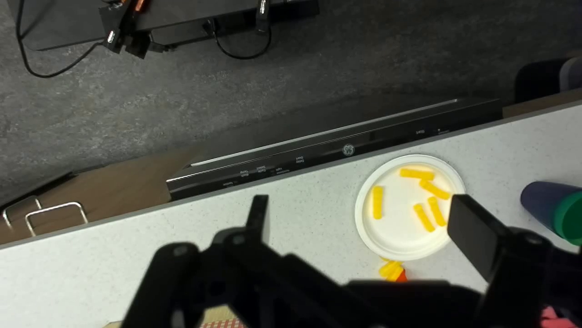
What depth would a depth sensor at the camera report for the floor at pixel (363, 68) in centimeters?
The range from the camera to the floor at pixel (363, 68) is 138 centimetres.
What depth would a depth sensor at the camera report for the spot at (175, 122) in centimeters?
The range from the camera to the spot at (175, 122) is 142 centimetres.
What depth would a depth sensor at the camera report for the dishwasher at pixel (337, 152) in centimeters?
The range from the camera to the dishwasher at pixel (337, 152) is 58 centimetres.
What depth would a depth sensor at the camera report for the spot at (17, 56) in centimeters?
The range from the camera to the spot at (17, 56) is 133 centimetres.
